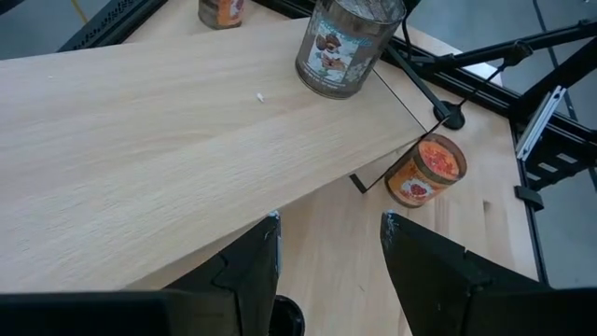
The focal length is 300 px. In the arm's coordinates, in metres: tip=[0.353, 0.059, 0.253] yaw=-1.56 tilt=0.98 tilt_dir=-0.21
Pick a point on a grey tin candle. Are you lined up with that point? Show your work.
Grey tin candle: at (353, 24)
Where the gripper would land if lowered vertically: (264, 290)
Offset right in the image ≈ 0.041 m
Offset up in the image ≈ 0.190 m
Image right, in the arm's axes = (cos(yaw), sin(yaw)) = (cos(-1.56), sin(-1.56)) = (0.011, -1.000)
Image up, in the arm's axes = (-sin(yaw), cos(yaw)) = (1.000, 0.011)
Move = offset right × image right + offset up × image up = 0.041 × (0.011, -1.000) + 0.190 × (1.000, 0.011) = (0.190, -0.039) m
Goal = tip + move = (0.353, 0.059) + (0.190, -0.039) = (0.543, 0.020) m
Distance to move = √(0.190² + (-0.039)²) = 0.194 m
Lined up (within 0.02 m)? 0.194 ≥ 0.02, so no
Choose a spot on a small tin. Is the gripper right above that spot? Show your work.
Small tin: at (430, 168)
Where the gripper would land if lowered vertically: (264, 290)
Offset right in the image ≈ 0.217 m
Offset up in the image ≈ 0.176 m
Image right, in the arm's axes = (cos(yaw), sin(yaw)) = (cos(-1.56), sin(-1.56)) = (0.011, -1.000)
Image up, in the arm's axes = (-sin(yaw), cos(yaw)) = (1.000, 0.011)
Move = offset right × image right + offset up × image up = 0.217 × (0.011, -1.000) + 0.176 × (1.000, 0.011) = (0.178, -0.215) m
Goal = tip + move = (0.353, 0.059) + (0.178, -0.215) = (0.531, -0.156) m
Distance to move = √(0.178² + (-0.215)²) = 0.279 m
Lined up (within 0.02 m)? 0.279 ≥ 0.02, so no
